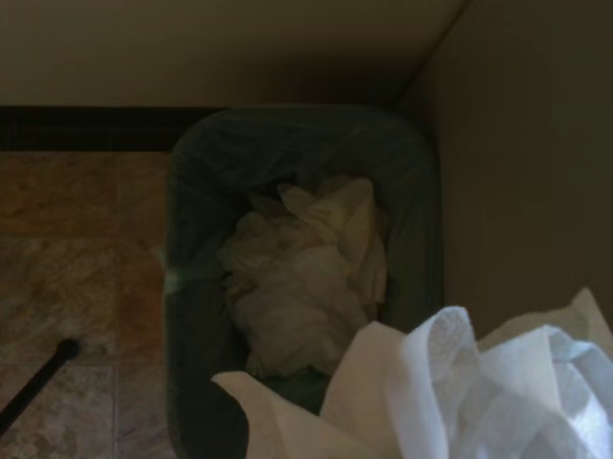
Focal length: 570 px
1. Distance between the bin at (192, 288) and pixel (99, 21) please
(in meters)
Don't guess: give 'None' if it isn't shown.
Looks like 0.254 m.
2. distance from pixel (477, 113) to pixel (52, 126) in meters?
Roughly 0.658 m.
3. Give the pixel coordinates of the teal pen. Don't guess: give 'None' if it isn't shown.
None
